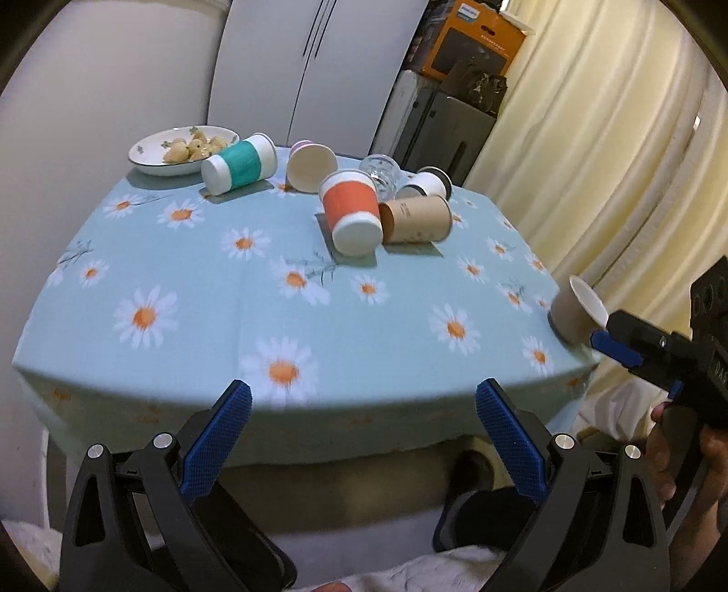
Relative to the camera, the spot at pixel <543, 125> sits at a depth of 33 inches.
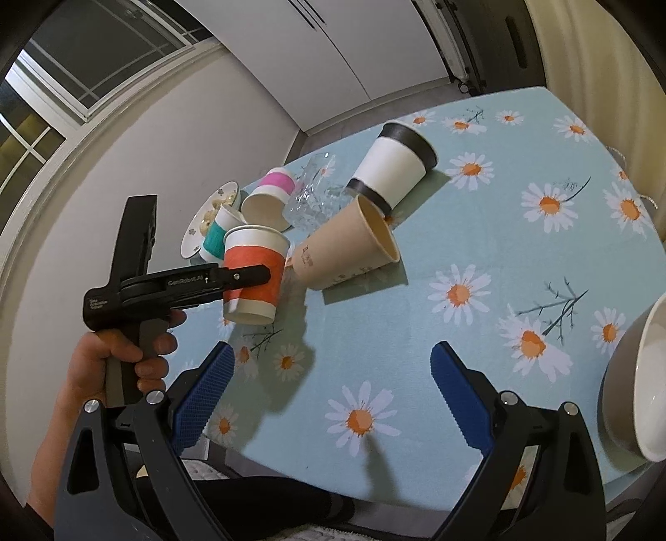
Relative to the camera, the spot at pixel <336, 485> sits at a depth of 6 inches.
